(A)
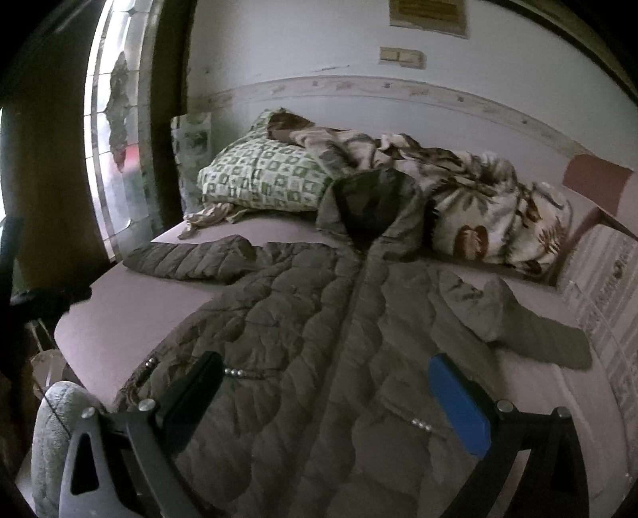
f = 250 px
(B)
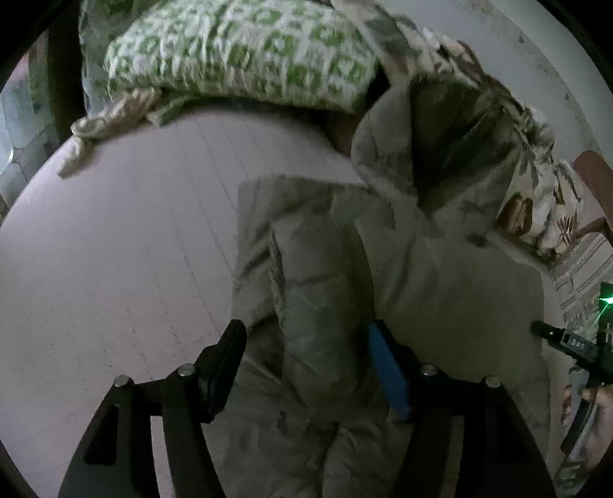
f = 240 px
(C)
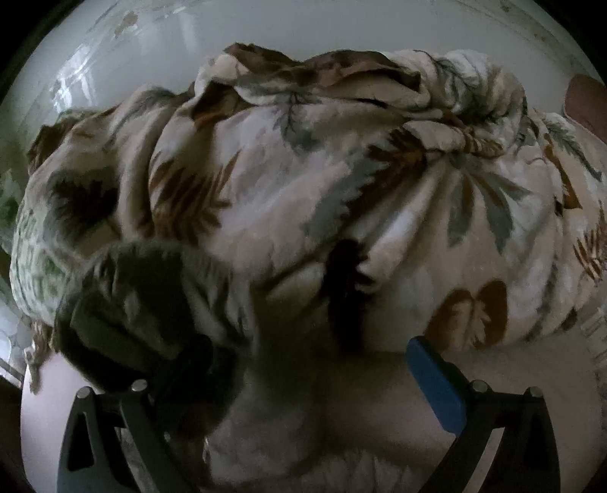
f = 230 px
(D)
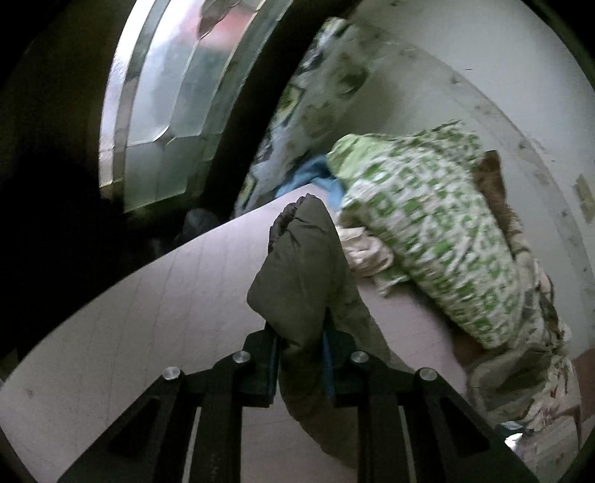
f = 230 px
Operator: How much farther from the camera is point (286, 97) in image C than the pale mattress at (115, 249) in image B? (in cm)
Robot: 2.9
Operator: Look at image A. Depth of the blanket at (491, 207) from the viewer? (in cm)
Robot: 60.6
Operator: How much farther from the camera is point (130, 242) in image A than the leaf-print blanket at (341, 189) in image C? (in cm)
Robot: 74.7
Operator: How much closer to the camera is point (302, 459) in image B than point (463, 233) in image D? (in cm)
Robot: 21.4
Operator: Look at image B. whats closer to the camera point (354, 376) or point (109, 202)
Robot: point (354, 376)
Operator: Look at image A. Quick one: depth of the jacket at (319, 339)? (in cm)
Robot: 36.0
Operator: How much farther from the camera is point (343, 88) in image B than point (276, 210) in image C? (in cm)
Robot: 5.4
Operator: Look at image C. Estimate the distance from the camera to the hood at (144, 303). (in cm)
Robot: 10.1
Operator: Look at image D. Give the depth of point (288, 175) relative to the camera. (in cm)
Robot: 65.8
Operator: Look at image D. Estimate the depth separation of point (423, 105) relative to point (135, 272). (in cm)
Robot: 29.7
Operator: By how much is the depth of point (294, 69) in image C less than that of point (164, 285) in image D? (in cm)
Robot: 5.2
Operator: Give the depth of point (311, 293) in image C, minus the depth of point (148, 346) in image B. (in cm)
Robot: 6.0
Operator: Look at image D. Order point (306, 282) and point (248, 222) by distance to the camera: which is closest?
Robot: point (306, 282)
